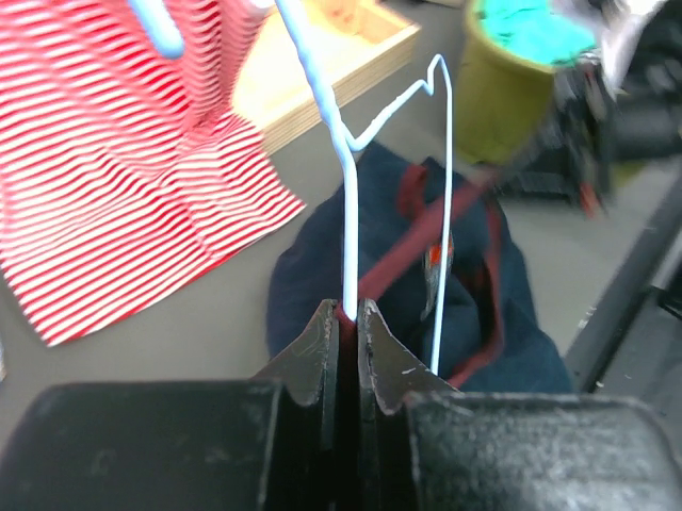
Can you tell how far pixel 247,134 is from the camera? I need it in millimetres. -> Its depth is about 471 millimetres.
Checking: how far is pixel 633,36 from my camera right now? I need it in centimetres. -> About 24.8 centimetres from the camera.
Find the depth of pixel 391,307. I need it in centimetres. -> Estimated at 38.0 centimetres.
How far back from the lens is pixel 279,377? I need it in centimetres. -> Roughly 8.0 centimetres.
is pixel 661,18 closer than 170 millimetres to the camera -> no
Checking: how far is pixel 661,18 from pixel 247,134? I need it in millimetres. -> It comes to 376 millimetres.
